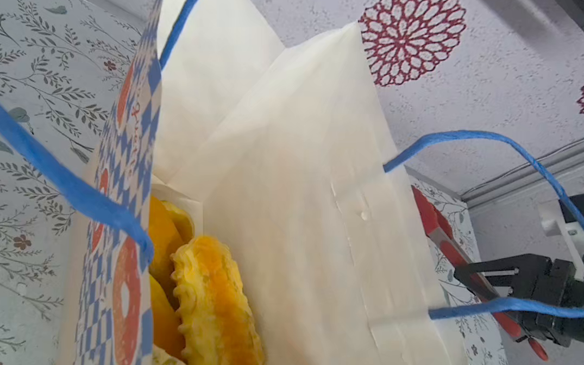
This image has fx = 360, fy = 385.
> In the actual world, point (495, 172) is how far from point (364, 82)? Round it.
approximately 0.79 meters
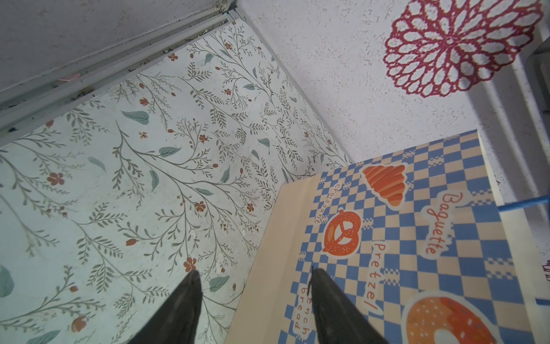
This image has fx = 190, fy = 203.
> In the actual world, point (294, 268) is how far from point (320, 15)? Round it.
approximately 0.49 meters
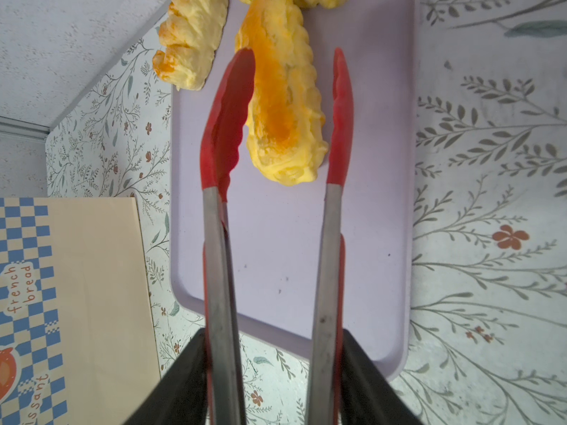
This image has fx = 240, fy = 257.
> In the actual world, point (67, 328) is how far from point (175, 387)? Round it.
approximately 0.32 meters
